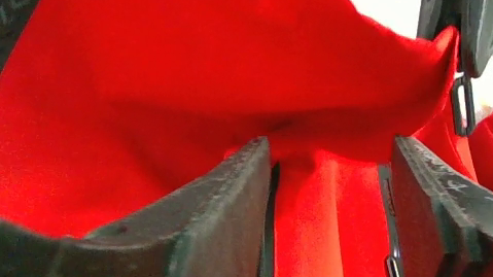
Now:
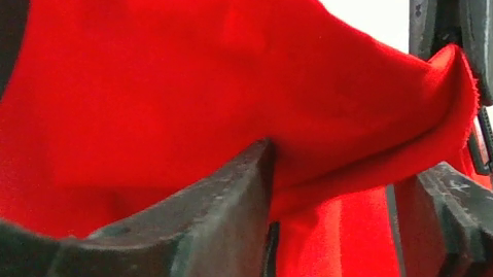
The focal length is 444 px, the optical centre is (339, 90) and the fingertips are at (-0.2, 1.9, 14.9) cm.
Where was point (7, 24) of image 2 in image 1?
out of view
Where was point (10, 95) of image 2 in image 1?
[37, 22]
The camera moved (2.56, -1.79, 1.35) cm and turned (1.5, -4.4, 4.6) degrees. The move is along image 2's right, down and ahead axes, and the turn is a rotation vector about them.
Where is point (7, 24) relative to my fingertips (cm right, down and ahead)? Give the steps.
Same point in image 1: out of view, so can't triangulate
Depth by eye ~ 22.3 cm
Right of the camera ~ -16.9 cm
Down from the camera ~ -3.4 cm
Offset = (right, down, depth) - fingertips = (-16.9, -3.4, 22.3) - (-0.2, 1.9, 14.9) = (-16.7, -5.3, 7.4) cm
Between the fingers? no
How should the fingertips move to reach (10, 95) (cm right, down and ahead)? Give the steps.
Same point in image 1: (37, 22)
Lens distortion: small
Corrected for the turn = (37, 22) rotated by (-1.5, 4.4, -4.6) degrees = (82, 59)
Parallax in x = 82 - 10 = 72 px
Pixels from centre = 82 - 339 = -257 px
Depth = (focal length * move right - pixels from centre * move ahead) / parallax = (444 * 2.56 - (-257) * 1.35) / 72 = (1136.64 - (-346.95)) / 72 = 1483.59 / 72 = 20.6 cm
Right of the camera ~ -15.5 cm
Down from the camera ~ 0.2 cm
Offset = (right, down, depth) - fingertips = (-15.5, 0.2, 20.6) - (-0.2, 1.9, 14.9) = (-15.3, -1.7, 5.7) cm
Between the fingers? no
